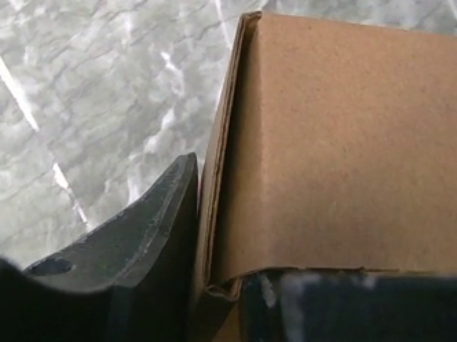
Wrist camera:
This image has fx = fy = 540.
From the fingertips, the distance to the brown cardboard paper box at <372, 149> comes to 0.072 m.
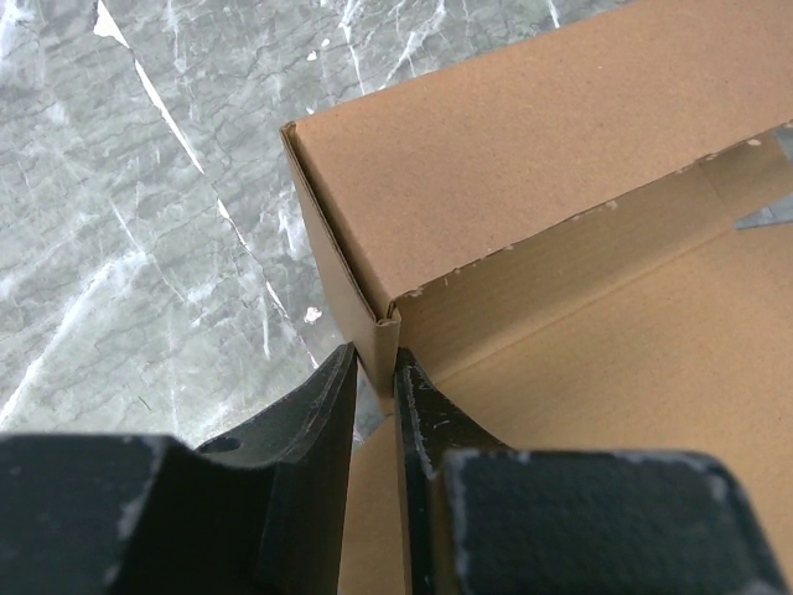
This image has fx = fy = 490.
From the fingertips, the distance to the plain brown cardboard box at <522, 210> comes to 0.070 m.
